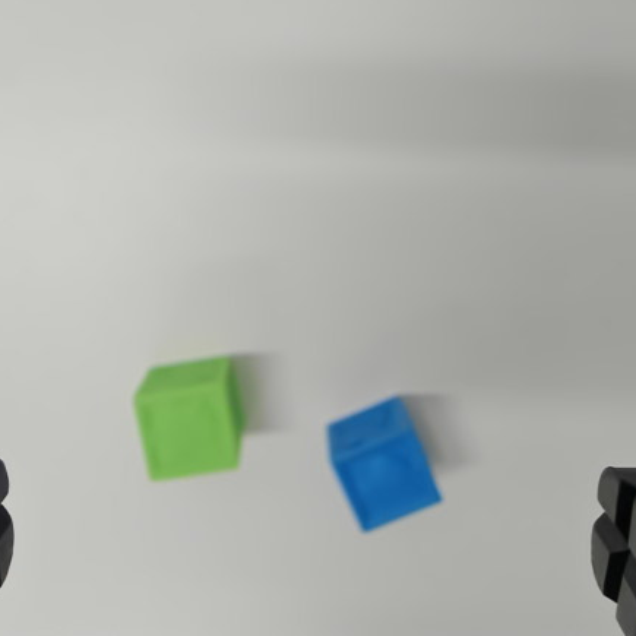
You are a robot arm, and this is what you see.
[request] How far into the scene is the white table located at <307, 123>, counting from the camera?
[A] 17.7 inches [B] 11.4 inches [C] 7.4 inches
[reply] A
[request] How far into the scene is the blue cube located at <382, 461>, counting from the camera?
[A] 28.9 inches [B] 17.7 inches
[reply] B
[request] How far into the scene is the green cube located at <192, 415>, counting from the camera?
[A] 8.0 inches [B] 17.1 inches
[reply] B
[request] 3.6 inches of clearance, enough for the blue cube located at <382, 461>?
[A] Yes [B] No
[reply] A
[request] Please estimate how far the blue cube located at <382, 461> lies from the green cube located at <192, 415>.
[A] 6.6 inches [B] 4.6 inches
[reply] B
